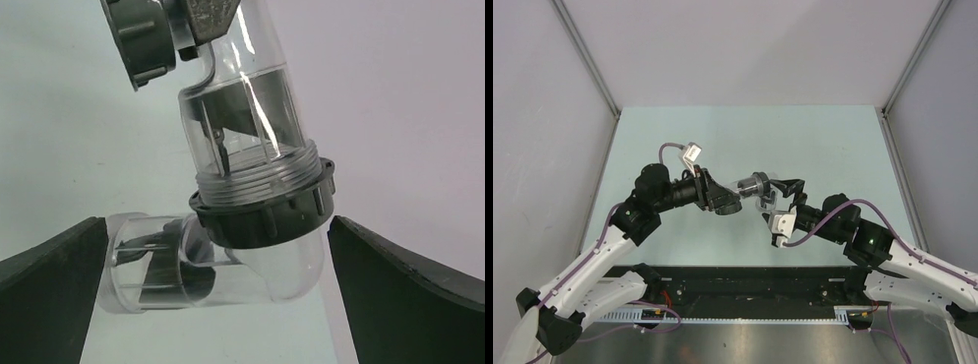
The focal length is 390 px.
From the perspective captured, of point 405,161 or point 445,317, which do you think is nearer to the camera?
point 445,317

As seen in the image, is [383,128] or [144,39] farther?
[383,128]

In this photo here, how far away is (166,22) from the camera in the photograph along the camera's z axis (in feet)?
0.460

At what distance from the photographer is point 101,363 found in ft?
1.232

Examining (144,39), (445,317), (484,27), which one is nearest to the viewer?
(445,317)

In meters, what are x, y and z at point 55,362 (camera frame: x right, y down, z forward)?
(-0.051, 0.049, 0.101)

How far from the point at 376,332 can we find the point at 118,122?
437 mm

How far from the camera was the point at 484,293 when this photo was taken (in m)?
0.078

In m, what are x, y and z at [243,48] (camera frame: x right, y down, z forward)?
(0.000, -0.052, 0.151)

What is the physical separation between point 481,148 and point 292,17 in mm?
460

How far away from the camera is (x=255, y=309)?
1.925ft

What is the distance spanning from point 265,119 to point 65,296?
0.096 meters

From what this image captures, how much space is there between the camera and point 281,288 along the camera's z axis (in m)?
0.181

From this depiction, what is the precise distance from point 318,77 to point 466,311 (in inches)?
30.54

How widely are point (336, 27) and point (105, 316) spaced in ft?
2.230

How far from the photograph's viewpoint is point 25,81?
1.302ft

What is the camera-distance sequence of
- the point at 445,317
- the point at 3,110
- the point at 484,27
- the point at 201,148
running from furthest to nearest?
the point at 484,27 → the point at 3,110 → the point at 201,148 → the point at 445,317

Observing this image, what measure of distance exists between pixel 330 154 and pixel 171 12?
0.665m

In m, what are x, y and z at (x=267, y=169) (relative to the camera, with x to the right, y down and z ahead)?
(0.010, -0.005, 0.151)

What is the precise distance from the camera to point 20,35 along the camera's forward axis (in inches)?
15.99

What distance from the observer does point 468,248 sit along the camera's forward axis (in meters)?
0.630

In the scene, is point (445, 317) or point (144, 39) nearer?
point (445, 317)

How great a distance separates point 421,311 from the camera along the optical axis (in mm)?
84
